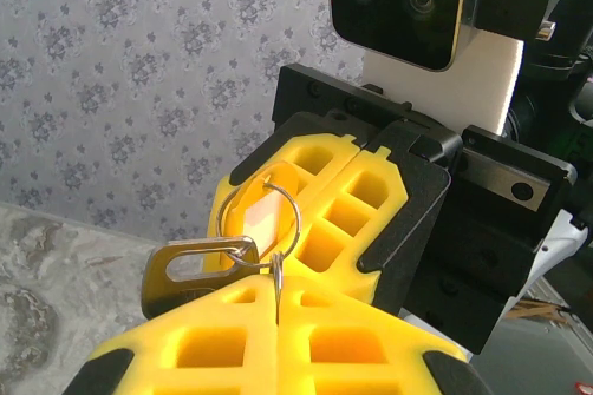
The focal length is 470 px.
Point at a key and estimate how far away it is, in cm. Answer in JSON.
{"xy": [163, 293], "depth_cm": 9.4}
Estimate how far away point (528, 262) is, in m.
0.14
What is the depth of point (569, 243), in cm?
43.0
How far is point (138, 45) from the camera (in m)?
0.63
